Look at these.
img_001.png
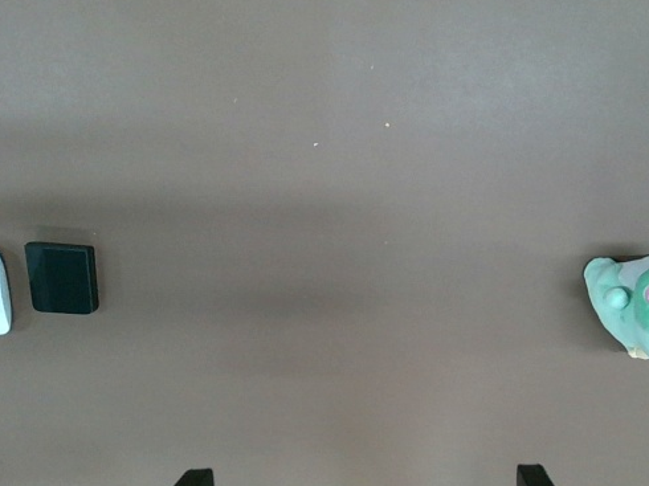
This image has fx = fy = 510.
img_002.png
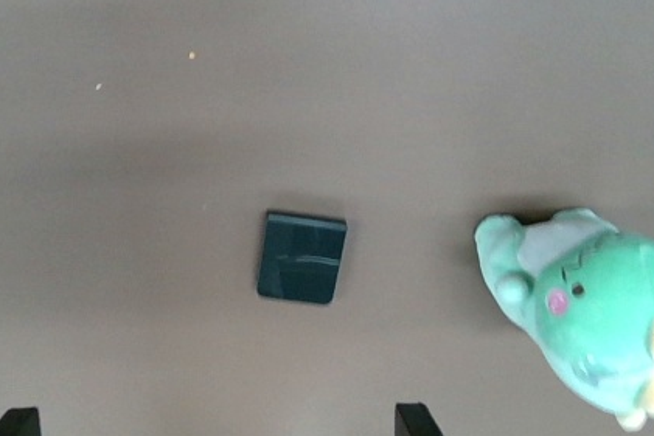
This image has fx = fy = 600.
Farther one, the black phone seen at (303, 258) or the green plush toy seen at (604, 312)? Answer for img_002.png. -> the black phone
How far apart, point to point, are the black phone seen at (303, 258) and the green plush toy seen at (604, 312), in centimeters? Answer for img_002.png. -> 24.5 cm
